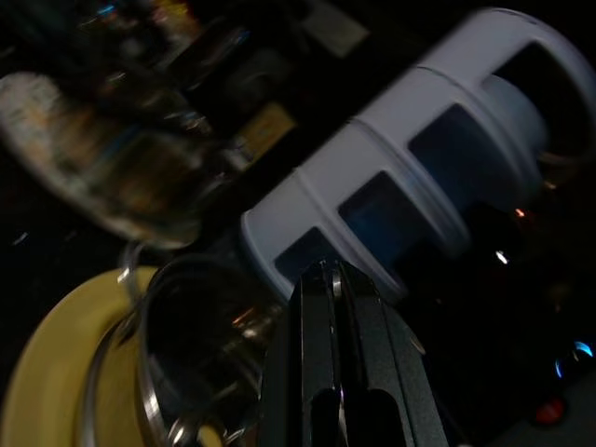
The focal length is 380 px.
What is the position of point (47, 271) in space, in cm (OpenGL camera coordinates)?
(-14.0, -3.1, -21.0)

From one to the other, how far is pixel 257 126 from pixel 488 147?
0.431 meters

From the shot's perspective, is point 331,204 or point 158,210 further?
point 331,204

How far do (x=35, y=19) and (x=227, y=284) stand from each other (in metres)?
0.351

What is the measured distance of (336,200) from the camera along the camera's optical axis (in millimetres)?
444

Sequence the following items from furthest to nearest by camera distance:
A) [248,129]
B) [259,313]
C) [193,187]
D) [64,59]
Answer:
[248,129] → [64,59] → [193,187] → [259,313]

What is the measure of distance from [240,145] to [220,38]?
0.627 ft

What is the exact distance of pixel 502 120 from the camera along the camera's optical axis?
1.344 ft

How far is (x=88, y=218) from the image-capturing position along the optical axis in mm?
270

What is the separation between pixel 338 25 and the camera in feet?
2.829

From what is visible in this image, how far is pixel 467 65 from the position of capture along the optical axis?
0.424 metres

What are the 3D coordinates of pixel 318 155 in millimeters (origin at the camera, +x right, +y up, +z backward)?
(26, 81, -506)

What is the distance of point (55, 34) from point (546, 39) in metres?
0.517

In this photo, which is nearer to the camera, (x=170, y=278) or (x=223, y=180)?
(x=170, y=278)

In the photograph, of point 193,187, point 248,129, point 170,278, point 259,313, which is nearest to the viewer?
point 170,278

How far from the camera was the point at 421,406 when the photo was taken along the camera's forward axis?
0.065m

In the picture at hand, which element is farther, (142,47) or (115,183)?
(142,47)

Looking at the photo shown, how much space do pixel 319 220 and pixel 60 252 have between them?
0.277 m

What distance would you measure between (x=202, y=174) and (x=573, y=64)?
40.7 centimetres

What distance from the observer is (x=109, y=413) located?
0.153 m

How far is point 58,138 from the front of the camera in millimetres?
291

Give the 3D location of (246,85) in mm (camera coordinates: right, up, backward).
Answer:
(-94, 235, -677)

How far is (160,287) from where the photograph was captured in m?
0.196
